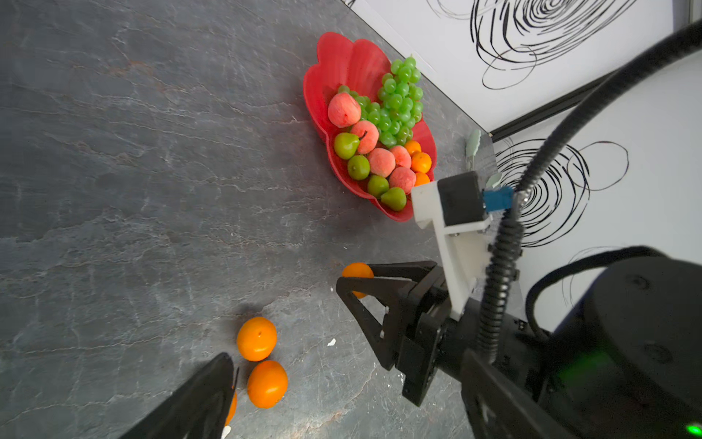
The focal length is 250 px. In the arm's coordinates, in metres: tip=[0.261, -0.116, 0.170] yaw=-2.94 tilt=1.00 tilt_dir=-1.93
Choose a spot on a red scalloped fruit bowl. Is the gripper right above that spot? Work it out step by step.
Red scalloped fruit bowl: at (354, 64)
Going straight down, the gripper lands at: (235, 334)
Gap right in the picture ≈ 0.114 m
Gap up in the picture ≈ 0.337 m
Picture right, in the arm's axes = (cos(yaw), sin(yaw)) = (cos(-2.94), sin(-2.94)) = (-0.980, -0.200)
Picture up, in the arm's axes = (-sin(yaw), cos(yaw)) = (0.200, -0.980)
Move = gap right · picture right + gap up · picture up = 0.114 · (-0.980, -0.200) + 0.337 · (0.200, -0.980) = (-0.044, -0.353) m
Target = tip + move = (0.261, -0.116) + (-0.044, -0.353) = (0.217, -0.469) m
Length of the move = √((-0.044)² + (-0.353)²) = 0.356 m
Lined up (within 0.02 m)? 0.356 ≥ 0.02, so no
